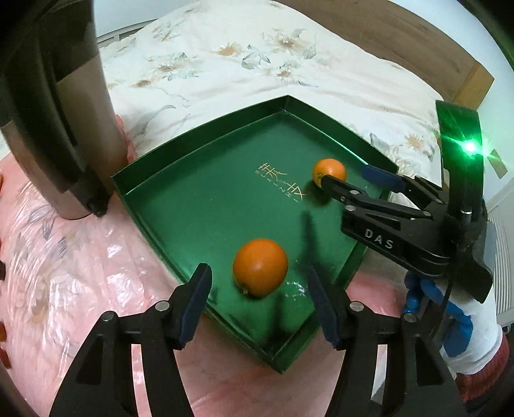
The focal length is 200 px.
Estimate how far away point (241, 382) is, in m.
0.10
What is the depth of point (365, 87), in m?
0.39
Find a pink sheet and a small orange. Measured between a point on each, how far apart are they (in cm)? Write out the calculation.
Pink sheet: pixel (131, 278), depth ≈ 13.3 cm
Small orange: pixel (259, 268), depth ≈ 12.3 cm
Difference in the image plane ≈ 10.7 cm
Depth difference = 13.3 - 12.3 = 1.0 cm
Straight-line distance = √(difference in the image plane² + depth difference²) = √(10.7² + 1.0²) = 10.7 cm
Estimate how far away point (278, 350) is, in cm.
12.6
